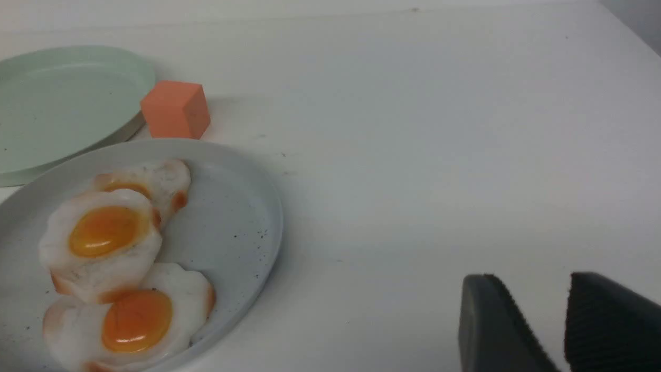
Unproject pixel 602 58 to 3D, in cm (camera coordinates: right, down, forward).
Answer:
(26.1, -12.2, 45.7)

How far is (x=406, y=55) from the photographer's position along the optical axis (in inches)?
18.82

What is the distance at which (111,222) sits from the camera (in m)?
0.294

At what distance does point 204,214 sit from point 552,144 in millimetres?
264

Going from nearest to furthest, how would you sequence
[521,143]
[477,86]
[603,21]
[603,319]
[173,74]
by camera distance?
[603,319] → [521,143] → [477,86] → [173,74] → [603,21]

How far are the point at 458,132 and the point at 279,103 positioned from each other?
15.6 cm

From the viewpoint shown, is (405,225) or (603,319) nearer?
(603,319)

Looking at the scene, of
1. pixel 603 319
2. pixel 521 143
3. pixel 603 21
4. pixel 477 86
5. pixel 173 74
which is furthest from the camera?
pixel 603 21

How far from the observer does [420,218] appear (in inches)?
12.42

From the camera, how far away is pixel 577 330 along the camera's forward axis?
0.346 ft

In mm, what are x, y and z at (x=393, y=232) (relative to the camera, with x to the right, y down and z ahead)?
(41, 30, 308)

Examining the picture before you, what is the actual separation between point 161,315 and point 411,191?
17.9 centimetres

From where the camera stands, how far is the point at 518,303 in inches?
10.44

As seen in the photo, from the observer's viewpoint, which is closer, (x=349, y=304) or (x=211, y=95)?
(x=349, y=304)

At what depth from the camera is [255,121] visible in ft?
1.332

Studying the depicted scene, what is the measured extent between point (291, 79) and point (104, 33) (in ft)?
0.785

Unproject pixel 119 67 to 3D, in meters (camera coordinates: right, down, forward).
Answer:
(-0.203, -0.114, 0.470)

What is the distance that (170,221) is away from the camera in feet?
1.053

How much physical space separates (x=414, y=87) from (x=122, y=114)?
255 mm

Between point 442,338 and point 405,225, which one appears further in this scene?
point 405,225

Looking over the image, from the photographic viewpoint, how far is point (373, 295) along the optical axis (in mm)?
273

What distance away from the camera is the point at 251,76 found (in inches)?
18.12

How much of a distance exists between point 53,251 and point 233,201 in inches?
4.35
